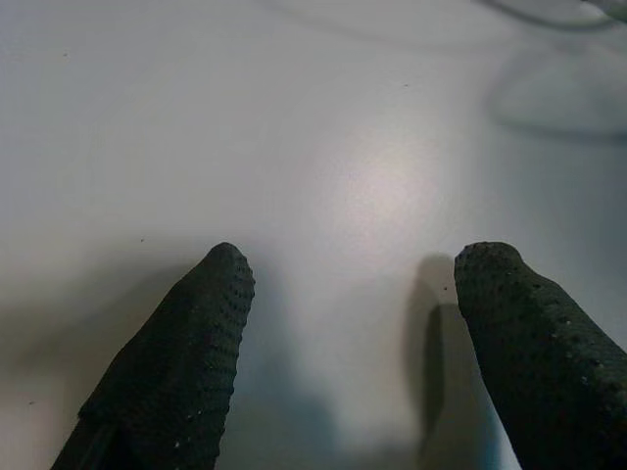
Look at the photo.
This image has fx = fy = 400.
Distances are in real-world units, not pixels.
point-to-point distance point (275, 99)–point (528, 57):
10.8 cm
point (275, 99) depth (from camera):
13.7 cm
point (122, 194) z distance from camera:
11.5 cm
point-to-point distance point (113, 219)–point (276, 348):
5.8 cm
